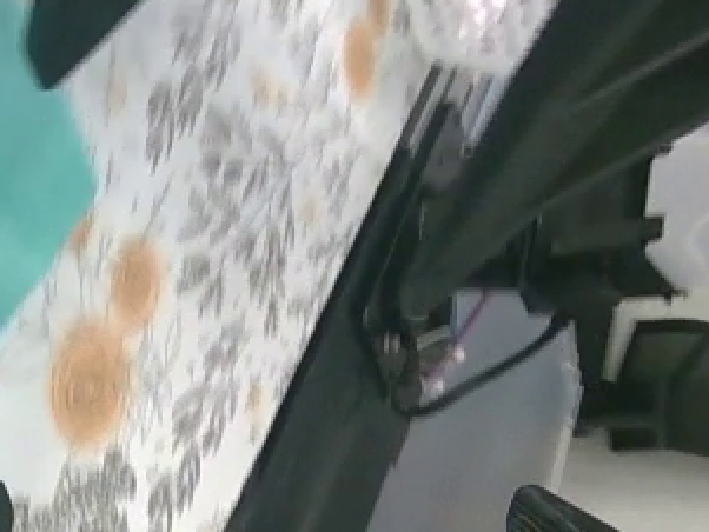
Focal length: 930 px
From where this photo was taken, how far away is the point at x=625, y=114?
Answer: Maybe 16.4 cm.
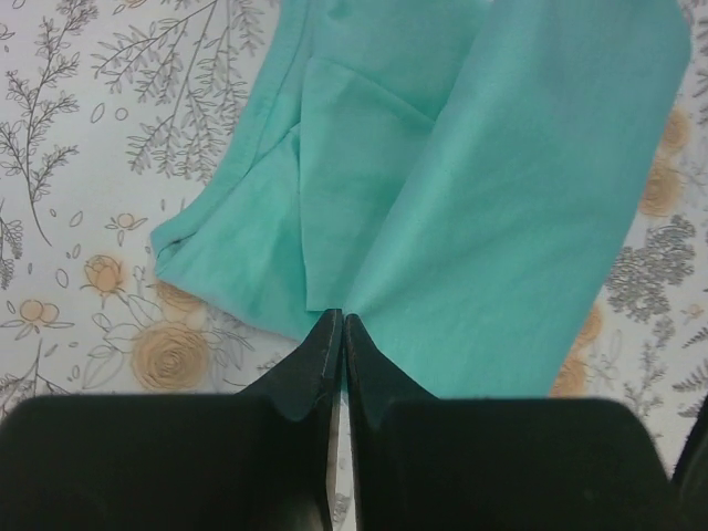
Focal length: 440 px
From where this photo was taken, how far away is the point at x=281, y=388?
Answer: Maybe 8.2 cm.
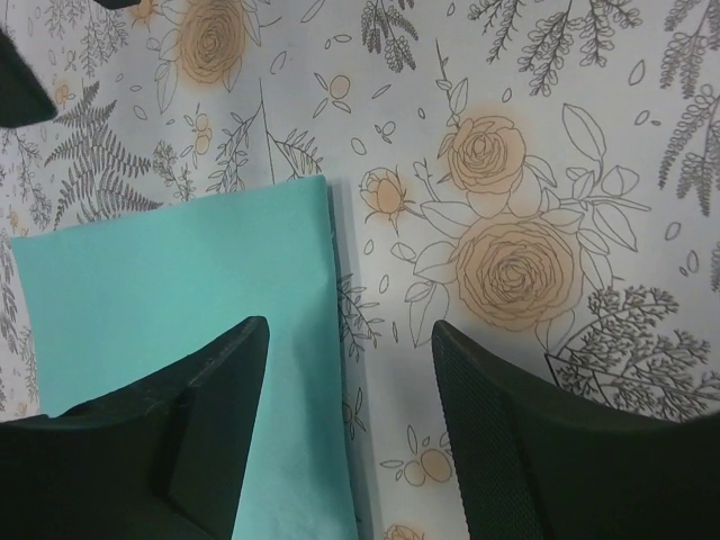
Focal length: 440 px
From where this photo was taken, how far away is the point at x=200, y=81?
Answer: Maybe 20.9 cm.
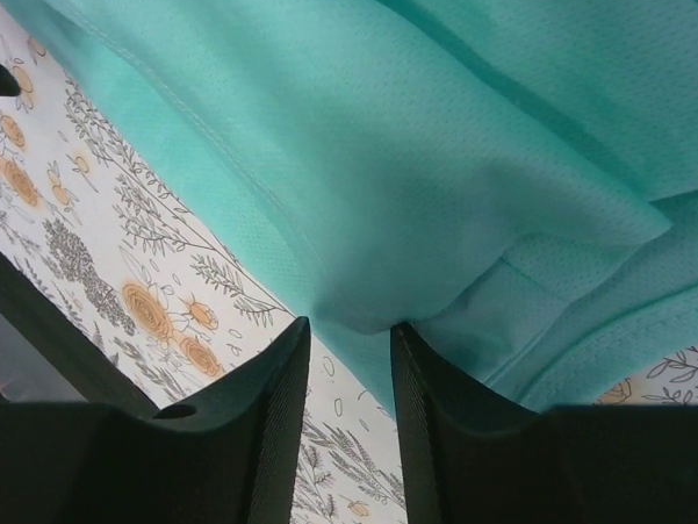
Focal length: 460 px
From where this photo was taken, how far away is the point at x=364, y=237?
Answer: Maybe 11.5 cm.
